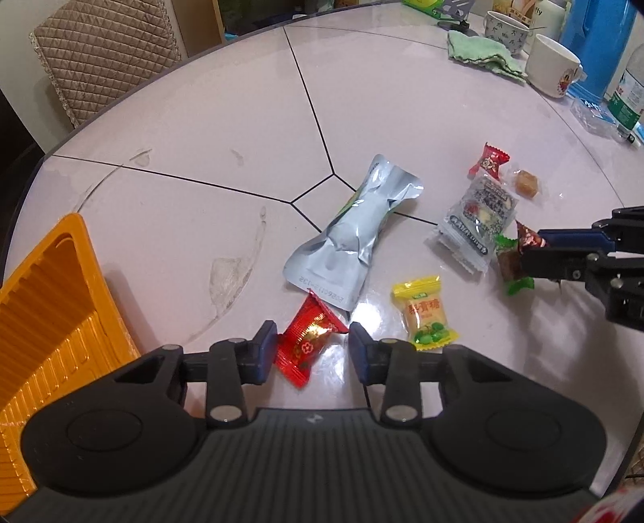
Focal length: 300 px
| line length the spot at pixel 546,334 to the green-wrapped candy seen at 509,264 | 0.07 metres |
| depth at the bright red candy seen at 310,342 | 0.16 metres |
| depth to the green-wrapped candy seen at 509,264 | 0.17 metres |
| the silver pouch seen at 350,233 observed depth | 0.18 metres |
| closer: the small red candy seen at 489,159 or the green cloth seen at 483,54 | The small red candy |
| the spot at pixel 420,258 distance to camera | 0.20 metres |
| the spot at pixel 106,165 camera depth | 0.27 metres |
